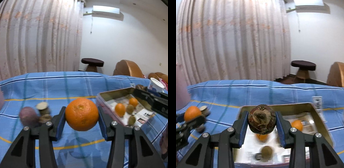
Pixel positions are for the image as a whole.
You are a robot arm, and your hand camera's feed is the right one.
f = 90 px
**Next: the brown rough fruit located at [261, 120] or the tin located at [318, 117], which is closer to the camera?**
The brown rough fruit

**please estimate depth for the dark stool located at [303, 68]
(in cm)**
168 centimetres

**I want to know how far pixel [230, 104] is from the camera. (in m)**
0.29 metres

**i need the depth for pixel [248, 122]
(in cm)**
10 centimetres

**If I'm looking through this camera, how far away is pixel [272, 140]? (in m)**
0.17 metres

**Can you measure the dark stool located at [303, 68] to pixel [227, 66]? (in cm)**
149 centimetres

